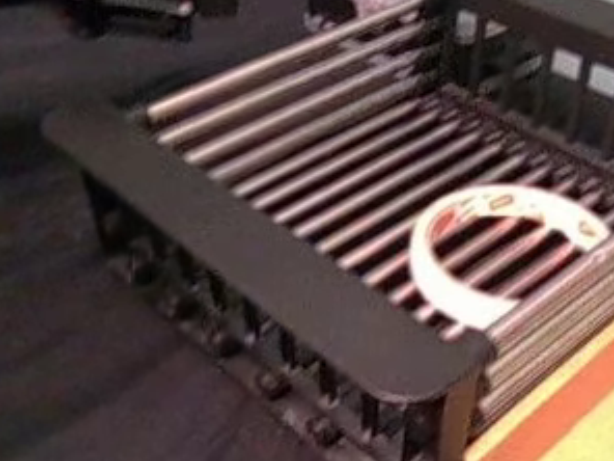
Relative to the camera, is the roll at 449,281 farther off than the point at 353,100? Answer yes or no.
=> no
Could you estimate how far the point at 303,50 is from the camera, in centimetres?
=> 41.4 cm
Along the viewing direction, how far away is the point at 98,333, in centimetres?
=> 36.9 cm
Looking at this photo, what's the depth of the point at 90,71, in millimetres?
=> 582 mm
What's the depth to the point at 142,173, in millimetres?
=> 312 mm
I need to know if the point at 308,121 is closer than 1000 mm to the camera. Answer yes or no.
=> yes
